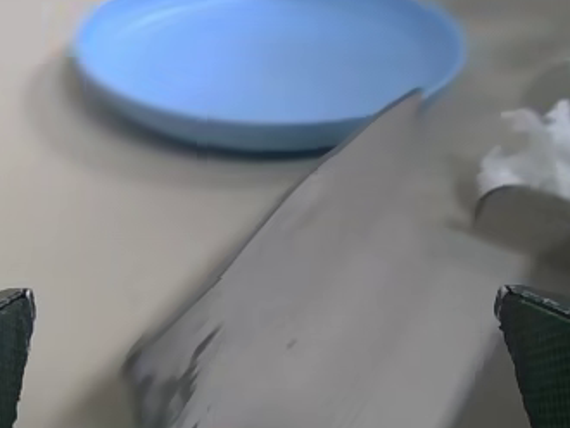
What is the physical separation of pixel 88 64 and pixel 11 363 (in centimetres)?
24.7

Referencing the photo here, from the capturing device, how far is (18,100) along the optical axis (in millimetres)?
320

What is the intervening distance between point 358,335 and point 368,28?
22.4 cm

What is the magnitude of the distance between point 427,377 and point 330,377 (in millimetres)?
27

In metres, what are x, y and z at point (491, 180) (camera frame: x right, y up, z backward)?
(0.073, 0.012, -0.253)

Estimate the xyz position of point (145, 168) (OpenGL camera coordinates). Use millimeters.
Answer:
(-57, 19, -275)

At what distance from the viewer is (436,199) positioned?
25.8 centimetres

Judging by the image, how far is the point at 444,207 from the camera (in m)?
0.255

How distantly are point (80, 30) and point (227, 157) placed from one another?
0.384ft

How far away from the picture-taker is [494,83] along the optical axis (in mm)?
338

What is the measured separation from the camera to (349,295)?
8.34 inches

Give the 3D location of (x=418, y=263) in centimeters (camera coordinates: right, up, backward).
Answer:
(4.3, -1.6, -22.8)

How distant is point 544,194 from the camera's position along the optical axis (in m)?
0.233

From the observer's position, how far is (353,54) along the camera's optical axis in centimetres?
35.9

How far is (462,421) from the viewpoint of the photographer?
0.180m

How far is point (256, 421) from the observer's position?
17.1 centimetres

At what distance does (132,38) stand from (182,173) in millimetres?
124
